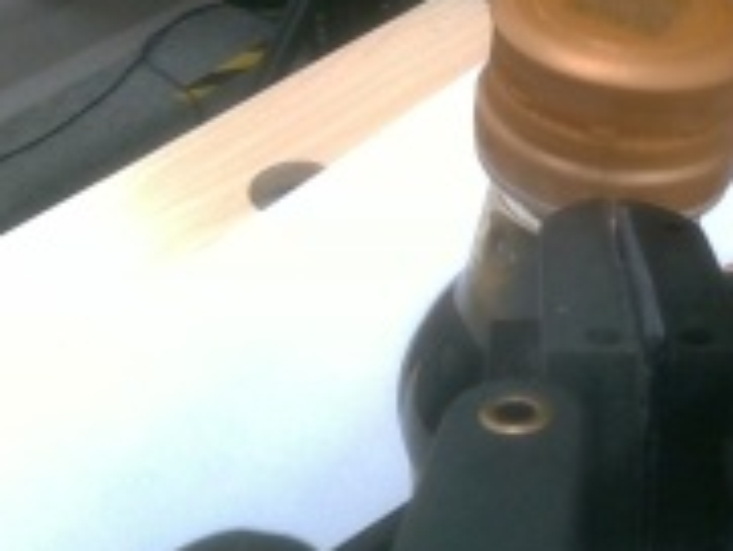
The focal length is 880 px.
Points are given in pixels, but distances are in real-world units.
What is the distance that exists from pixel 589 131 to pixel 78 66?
181.4cm

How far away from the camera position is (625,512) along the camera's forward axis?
7.8 cm

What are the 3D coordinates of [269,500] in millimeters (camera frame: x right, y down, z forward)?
(-34, 83, 344)

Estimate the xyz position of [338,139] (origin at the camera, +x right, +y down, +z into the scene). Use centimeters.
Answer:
(-1.5, -8.2, 53.7)

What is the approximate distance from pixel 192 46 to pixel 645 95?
6.010 ft

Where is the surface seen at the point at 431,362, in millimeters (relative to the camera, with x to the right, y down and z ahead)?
(13, 17, 170)

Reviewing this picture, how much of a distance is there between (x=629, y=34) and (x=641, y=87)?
1.0 centimetres

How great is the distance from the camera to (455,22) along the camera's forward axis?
2.088 ft

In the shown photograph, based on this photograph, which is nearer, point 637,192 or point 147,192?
point 637,192

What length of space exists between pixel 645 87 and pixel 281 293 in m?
0.317

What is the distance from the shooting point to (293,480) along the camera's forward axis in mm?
350

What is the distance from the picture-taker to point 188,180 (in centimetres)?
51.3

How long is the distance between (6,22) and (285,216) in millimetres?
1675

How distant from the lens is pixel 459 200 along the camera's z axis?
46.2cm

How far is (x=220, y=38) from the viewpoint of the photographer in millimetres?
1863

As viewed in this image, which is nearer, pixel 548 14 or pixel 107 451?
pixel 548 14

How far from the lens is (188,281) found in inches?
16.72

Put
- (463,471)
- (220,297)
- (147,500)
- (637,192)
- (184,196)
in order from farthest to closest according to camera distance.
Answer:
(184,196) → (220,297) → (147,500) → (637,192) → (463,471)

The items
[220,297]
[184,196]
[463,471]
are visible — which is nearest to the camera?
[463,471]

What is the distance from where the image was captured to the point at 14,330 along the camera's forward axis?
439 mm

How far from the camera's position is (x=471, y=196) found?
0.464 m

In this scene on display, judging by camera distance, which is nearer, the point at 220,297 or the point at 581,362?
the point at 581,362

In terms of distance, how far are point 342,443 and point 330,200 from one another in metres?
0.148
